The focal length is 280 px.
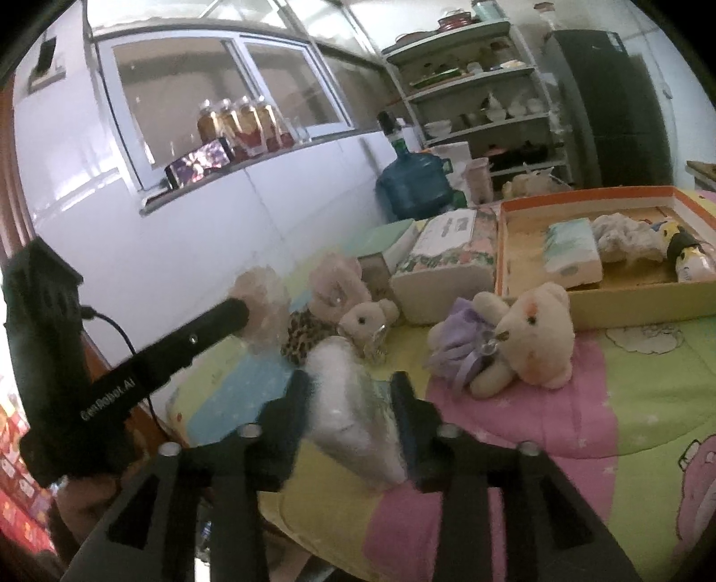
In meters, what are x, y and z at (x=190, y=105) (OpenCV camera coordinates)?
(-0.432, -0.534, 0.492)

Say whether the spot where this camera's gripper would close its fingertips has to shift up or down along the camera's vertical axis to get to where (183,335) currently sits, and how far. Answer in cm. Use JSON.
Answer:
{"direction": "up", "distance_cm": 2.2}

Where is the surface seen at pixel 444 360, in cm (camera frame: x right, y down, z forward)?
(5.8, 3.4, 16.5)

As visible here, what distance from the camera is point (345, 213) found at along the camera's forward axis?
0.820 meters

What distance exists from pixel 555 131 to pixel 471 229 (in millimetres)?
1825

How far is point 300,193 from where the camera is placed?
668 millimetres

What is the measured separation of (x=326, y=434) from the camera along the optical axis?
9.9cm

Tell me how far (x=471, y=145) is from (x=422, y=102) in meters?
0.505

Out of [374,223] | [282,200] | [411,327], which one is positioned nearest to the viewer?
[411,327]

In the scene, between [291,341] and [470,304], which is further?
[291,341]

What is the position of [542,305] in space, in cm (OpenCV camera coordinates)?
(10.7, 0.0, 13.0)

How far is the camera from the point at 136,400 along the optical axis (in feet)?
0.280

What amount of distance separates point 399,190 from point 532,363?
0.978 meters

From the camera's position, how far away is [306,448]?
0.180m

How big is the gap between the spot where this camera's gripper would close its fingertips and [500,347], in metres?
0.084

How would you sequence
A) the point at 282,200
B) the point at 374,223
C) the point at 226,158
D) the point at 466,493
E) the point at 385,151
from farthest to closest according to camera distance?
the point at 385,151 → the point at 374,223 → the point at 282,200 → the point at 226,158 → the point at 466,493

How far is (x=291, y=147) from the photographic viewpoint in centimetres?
64.8

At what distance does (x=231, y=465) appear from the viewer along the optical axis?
60 mm

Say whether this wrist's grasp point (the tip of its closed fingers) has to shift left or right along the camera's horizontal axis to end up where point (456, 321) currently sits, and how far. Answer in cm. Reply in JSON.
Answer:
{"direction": "right", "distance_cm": 6.7}

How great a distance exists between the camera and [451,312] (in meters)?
0.185

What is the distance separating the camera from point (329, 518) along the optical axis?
0.126 metres

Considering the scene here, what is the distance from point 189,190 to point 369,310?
1.425 feet

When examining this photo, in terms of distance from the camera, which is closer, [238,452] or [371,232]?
[238,452]

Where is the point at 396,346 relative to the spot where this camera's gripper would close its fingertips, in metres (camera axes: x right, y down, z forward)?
(0.036, -0.002, 0.105)

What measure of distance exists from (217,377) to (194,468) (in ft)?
1.015

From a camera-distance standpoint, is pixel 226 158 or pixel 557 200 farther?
pixel 226 158

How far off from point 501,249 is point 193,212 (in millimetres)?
492
